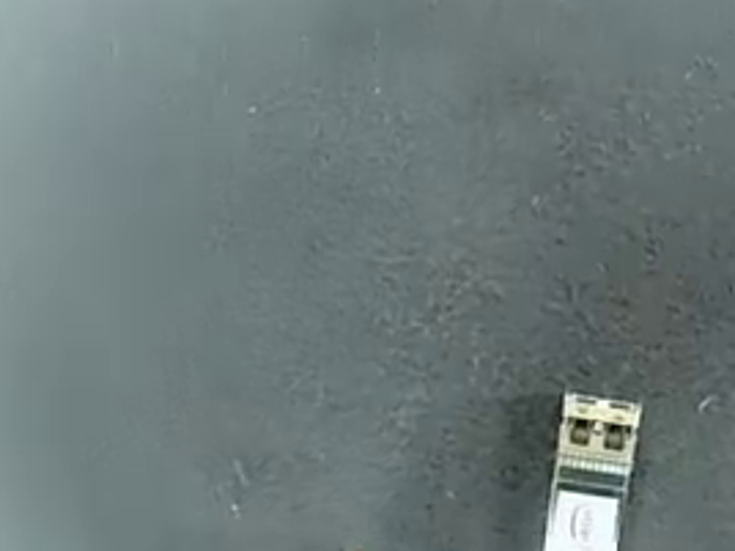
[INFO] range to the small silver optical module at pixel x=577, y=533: 9.0 centimetres.
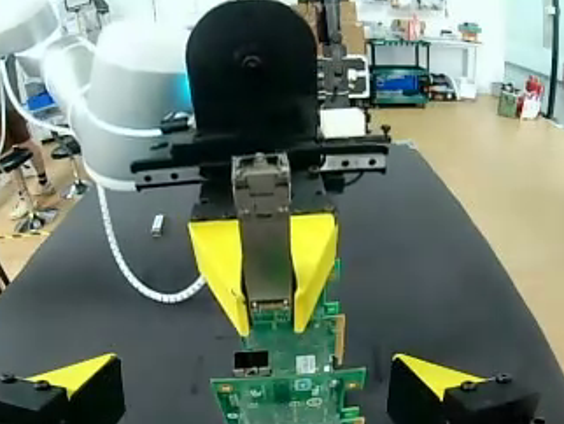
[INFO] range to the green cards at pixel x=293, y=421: 15.7 centimetres.
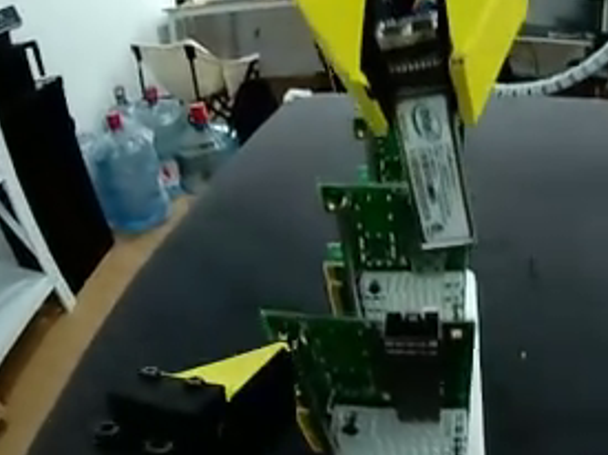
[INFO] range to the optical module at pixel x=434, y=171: 12.0 centimetres.
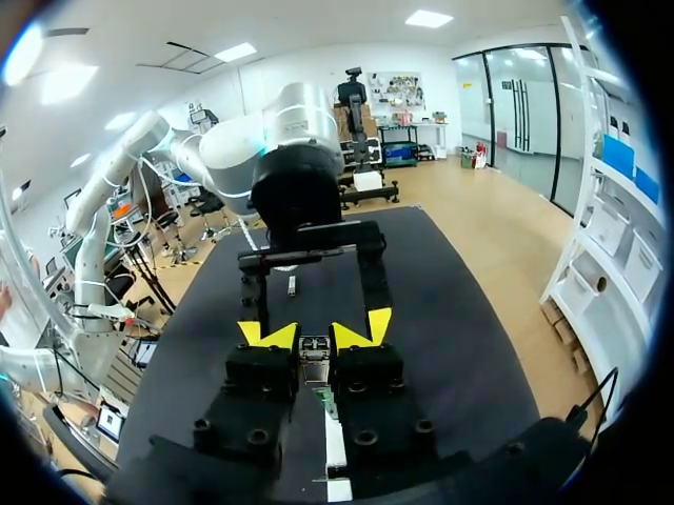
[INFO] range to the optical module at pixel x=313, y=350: 10.3 centimetres.
